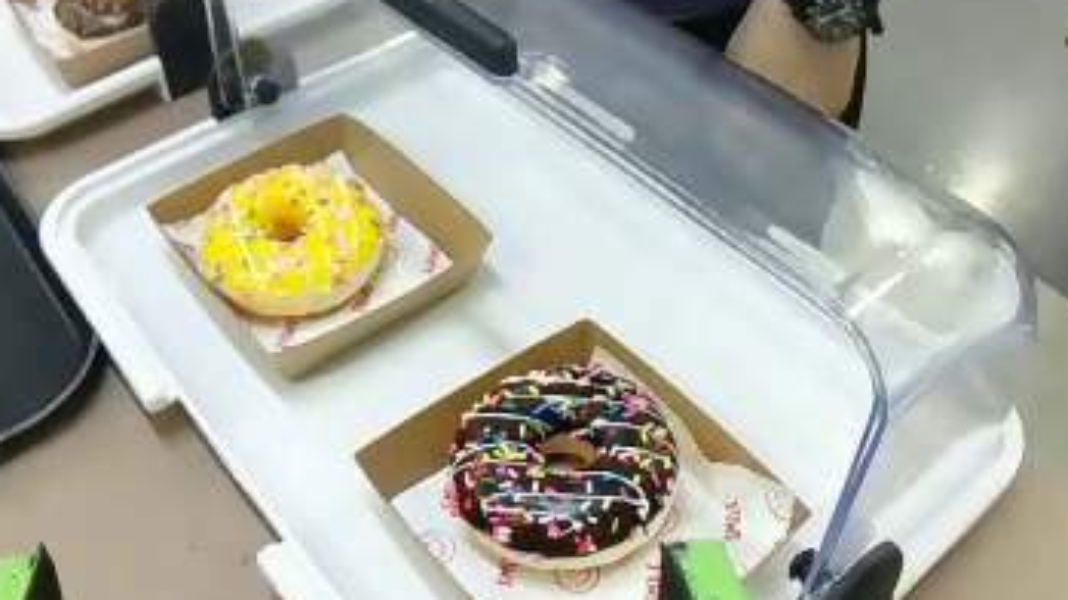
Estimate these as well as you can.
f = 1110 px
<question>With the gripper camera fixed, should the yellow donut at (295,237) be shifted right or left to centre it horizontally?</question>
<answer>right</answer>
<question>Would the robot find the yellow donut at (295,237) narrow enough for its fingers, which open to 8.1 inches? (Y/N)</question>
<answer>Y</answer>
